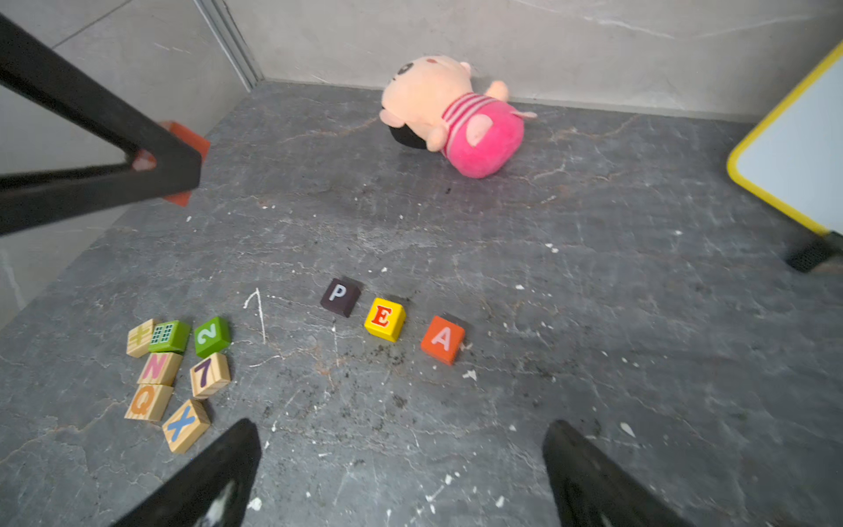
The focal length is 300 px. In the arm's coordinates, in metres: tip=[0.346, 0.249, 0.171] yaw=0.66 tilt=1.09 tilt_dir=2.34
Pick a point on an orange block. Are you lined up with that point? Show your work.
Orange block: at (443, 339)
Where the gripper would land, going straight down: (448, 464)
Gap right in the picture ≈ 0.004 m
Gap up in the picture ≈ 0.085 m
Picture right, in the arm's axes = (cos(yaw), sin(yaw)) = (cos(0.66), sin(0.66)) = (0.790, 0.613)
Picture up, in the arm's axes = (-sin(yaw), cos(yaw)) = (-0.613, 0.790)
Move = gap right · picture right + gap up · picture up = 0.004 · (0.790, 0.613) + 0.085 · (-0.613, 0.790) = (-0.049, 0.070) m
New position = tip + move = (0.346, 0.249) + (-0.049, 0.070) = (0.297, 0.319) m
Distance to move = √((-0.049)² + 0.070²) = 0.085 m
Lined up (within 0.02 m)? 0.085 ≥ 0.02, so no
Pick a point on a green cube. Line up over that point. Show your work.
Green cube: at (212, 337)
Where the gripper would land, going straight down: (448, 464)
Gap right in the picture ≈ -0.234 m
Gap up in the picture ≈ 0.103 m
Picture right, in the arm's axes = (cos(yaw), sin(yaw)) = (cos(0.66), sin(0.66)) = (0.790, 0.613)
Picture up, in the arm's axes = (-sin(yaw), cos(yaw)) = (-0.613, 0.790)
Move = gap right · picture right + gap up · picture up = -0.234 · (0.790, 0.613) + 0.103 · (-0.613, 0.790) = (-0.248, -0.062) m
New position = tip + move = (0.346, 0.249) + (-0.248, -0.062) = (0.098, 0.187) m
Distance to move = √((-0.248)² + (-0.062)²) = 0.256 m
Lined up before the move (within 0.02 m)? 0.256 ≥ 0.02, so no
